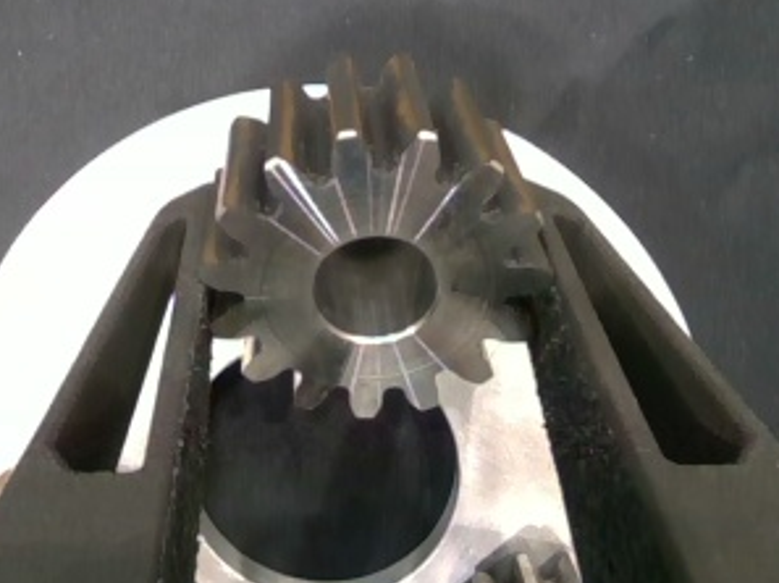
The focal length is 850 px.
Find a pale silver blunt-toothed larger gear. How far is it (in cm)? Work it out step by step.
Position in the image: (371, 261)
Opposite edges: (287, 82), (437, 397)
Size in pixels = sqrt((437 - 287)^2 + (397 - 82)^2) = 349 px
True size ≈ 4.6 cm
Distance from the camera = focal length * true size / size in pixels = 850 * 4.6 / 349 = 11.2 cm
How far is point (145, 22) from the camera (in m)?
0.15
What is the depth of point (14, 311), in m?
0.16
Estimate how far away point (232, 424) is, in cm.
16.2
